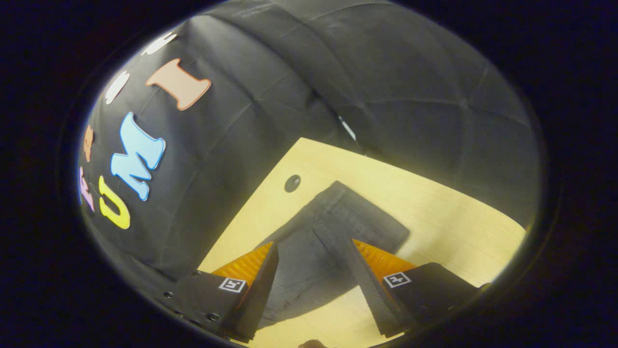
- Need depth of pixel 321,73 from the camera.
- Roughly 437 mm.
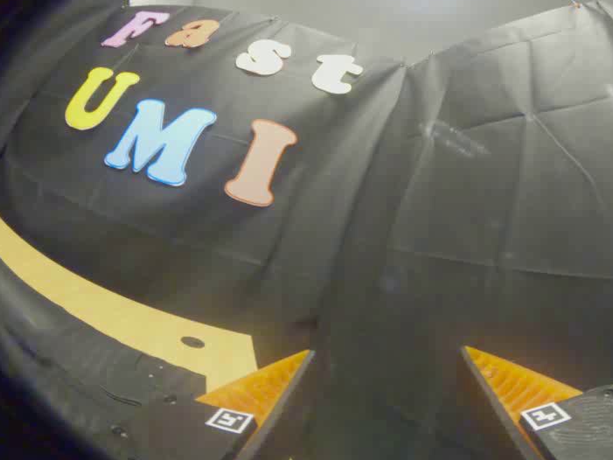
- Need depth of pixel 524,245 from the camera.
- Roughly 369 mm.
